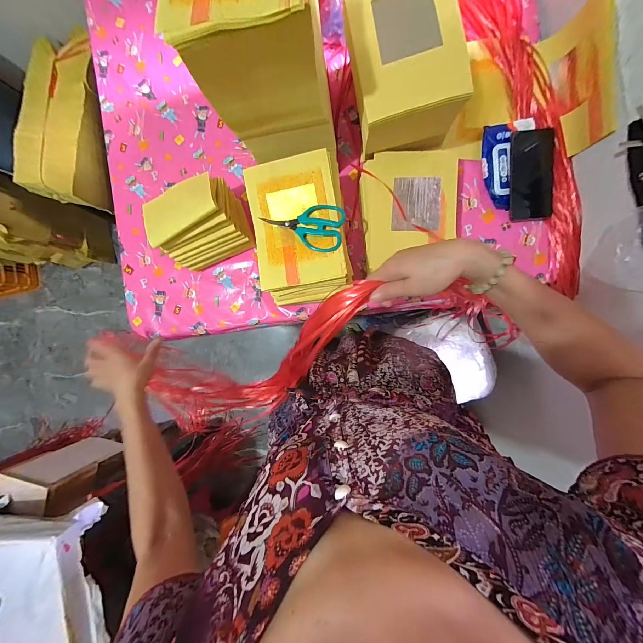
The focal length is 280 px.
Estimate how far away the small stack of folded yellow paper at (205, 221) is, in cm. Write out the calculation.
Opposite edges: (149, 244), (241, 204)
True size across the line of sight ≈ 21.1 cm
Size in the image = √((241 − 149)² + (244 − 204)²) = 100 px
Depth = focal length × true size / size in the image = 280 × 21.1 / 100 = 59.1 cm
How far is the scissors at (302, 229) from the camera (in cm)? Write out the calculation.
Opposite edges: (260, 219), (341, 231)
True size across the line of sight ≈ 14.9 cm
Size in the image = √((341 − 260)² + (231 − 219)²) = 82 px
Depth = focal length × true size / size in the image = 280 × 14.9 / 82 = 50.9 cm
